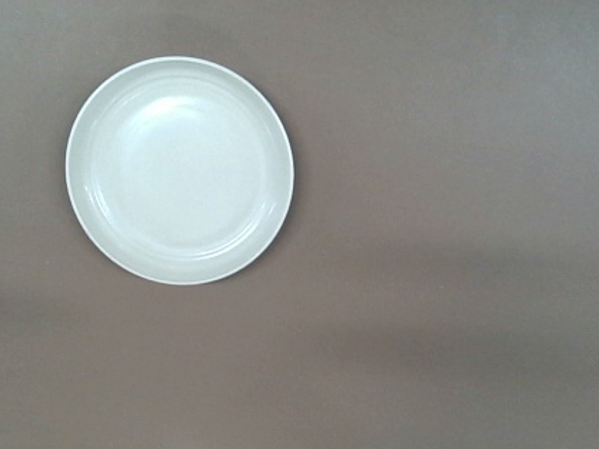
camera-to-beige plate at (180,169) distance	500 mm
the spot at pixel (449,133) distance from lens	518 mm
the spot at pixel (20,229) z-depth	506 mm
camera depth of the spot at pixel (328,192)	520 mm
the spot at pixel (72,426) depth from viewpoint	550 mm
